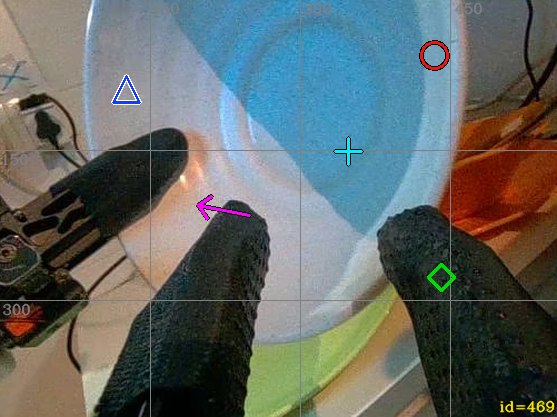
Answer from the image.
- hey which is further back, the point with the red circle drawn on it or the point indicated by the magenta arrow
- The point indicated by the magenta arrow.
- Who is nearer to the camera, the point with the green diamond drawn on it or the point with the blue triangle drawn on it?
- The point with the green diamond drawn on it.
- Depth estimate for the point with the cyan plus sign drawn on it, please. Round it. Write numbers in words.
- Seventeen centimetres.
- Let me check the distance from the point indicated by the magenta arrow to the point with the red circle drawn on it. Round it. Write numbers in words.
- Fourteen centimetres.
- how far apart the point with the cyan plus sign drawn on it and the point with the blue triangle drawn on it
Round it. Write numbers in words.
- Twelve centimetres.
